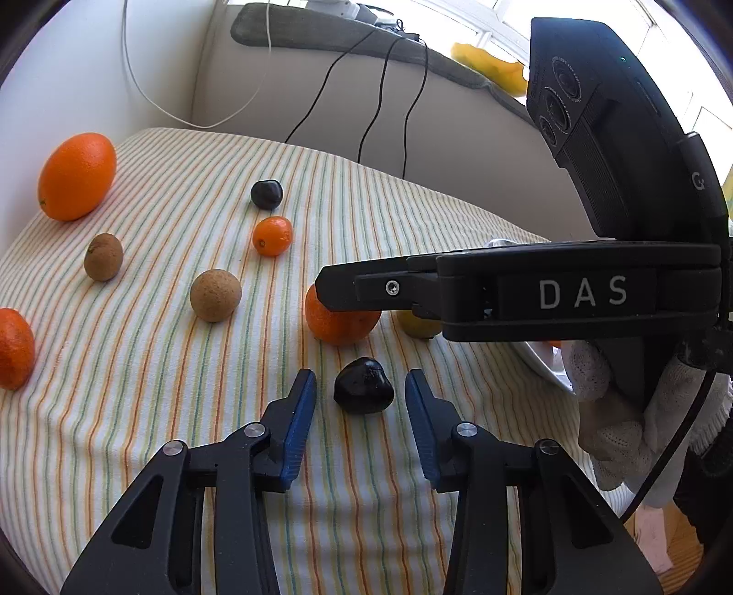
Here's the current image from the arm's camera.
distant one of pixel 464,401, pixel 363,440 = Pixel 464,401.
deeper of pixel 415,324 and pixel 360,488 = Pixel 415,324.
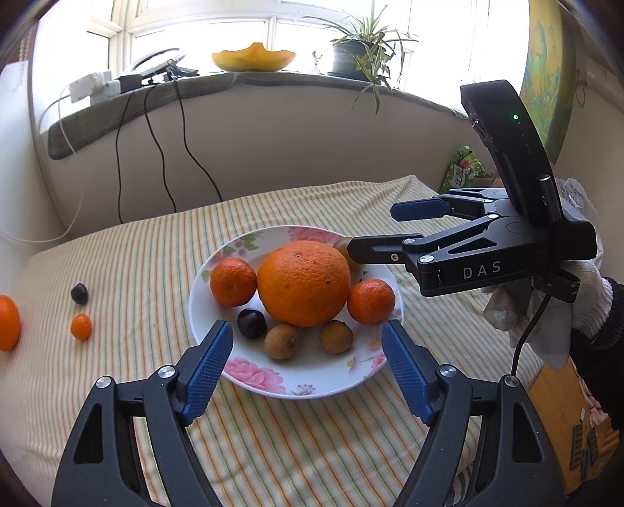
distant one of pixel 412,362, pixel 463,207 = Pixel 463,207.
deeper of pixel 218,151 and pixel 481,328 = Pixel 218,151.
